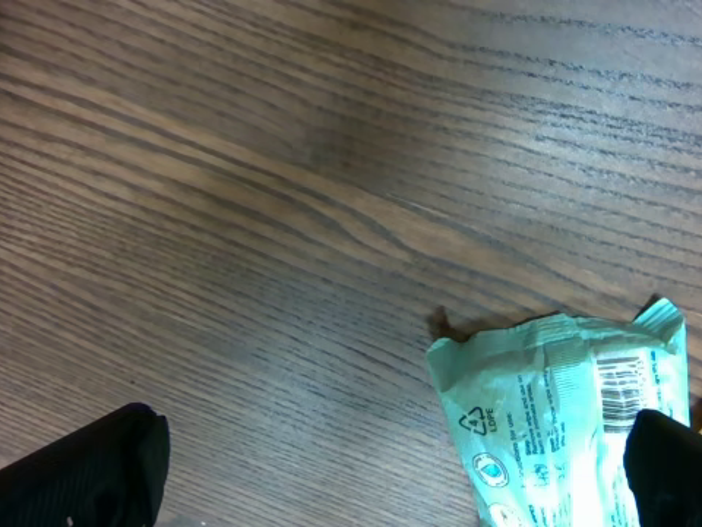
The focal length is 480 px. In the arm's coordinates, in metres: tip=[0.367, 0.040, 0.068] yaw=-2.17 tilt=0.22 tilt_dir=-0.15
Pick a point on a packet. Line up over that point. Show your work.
Packet: pixel (547, 385)
Going straight down, the gripper lands at: (406, 305)
Error right in the image ≈ 0.046 m
Error up in the image ≈ -0.018 m
Image right, in the arm's axes = (cos(yaw), sin(yaw)) = (cos(-2.17), sin(-2.17)) = (-0.564, -0.826)
Image up, in the arm's axes = (-sin(yaw), cos(yaw)) = (0.826, -0.564)
Move = error right * image right + error up * image up = 0.046 * (-0.564, -0.826) + (-0.018) * (0.826, -0.564) = (-0.041, -0.028) m
New position = tip + move = (0.367, 0.040) + (-0.041, -0.028) = (0.326, 0.012) m
Length of the move = sqrt((-0.041)^2 + (-0.028)^2) = 0.050 m
Lined up before the move (within 0.02 m)? 0.050 >= 0.02, so no
